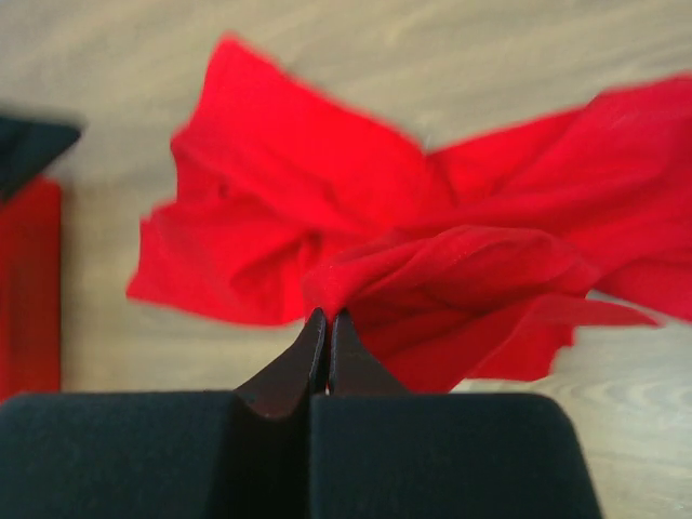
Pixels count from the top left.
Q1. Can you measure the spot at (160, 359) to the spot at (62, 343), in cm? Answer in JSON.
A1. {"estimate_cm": 16.8}

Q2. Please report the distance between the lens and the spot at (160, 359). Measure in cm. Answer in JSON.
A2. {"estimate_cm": 44.2}

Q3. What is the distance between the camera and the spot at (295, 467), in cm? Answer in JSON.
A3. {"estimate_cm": 5.5}

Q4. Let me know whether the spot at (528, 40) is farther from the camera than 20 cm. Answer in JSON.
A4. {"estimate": true}

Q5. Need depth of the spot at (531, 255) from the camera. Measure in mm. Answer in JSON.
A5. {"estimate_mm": 216}

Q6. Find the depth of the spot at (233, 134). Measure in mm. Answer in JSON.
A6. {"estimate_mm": 403}

